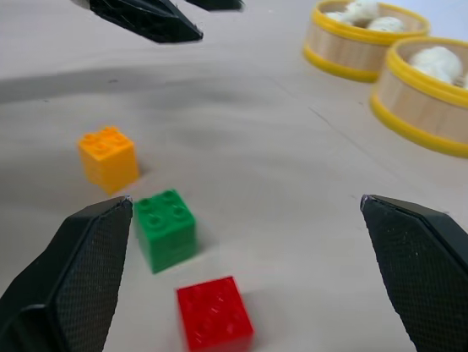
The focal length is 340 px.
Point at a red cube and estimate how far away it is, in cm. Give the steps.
Position in the image: (214, 321)
Endpoints: (182, 333), (249, 316)
Size in pixels = √((249 - 182)² + (333 - 316)²) = 69 px
True size ≈ 3.1 cm
Depth = focal length · true size / size in pixels = 340 · 3.1 / 69 = 15.3 cm
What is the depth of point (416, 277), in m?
0.074
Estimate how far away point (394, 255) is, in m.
0.083
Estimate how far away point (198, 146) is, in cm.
29.9
